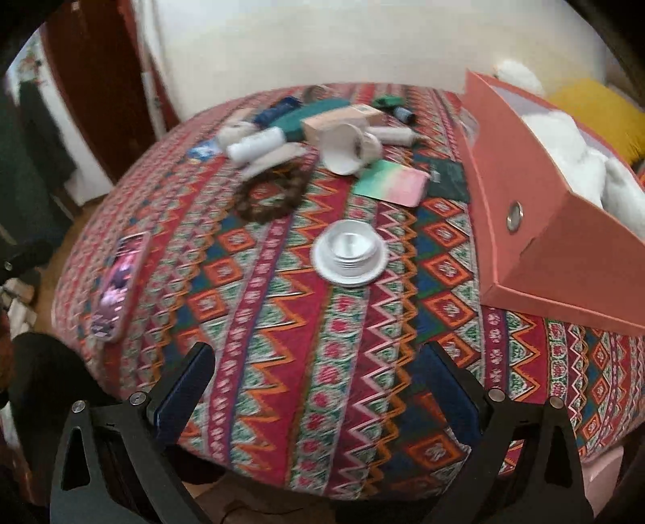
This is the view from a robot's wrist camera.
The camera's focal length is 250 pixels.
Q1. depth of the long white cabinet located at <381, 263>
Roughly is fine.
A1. This photo doesn't show any long white cabinet.

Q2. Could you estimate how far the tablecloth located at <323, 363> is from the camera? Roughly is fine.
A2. 19 cm.

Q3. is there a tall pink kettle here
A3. No.

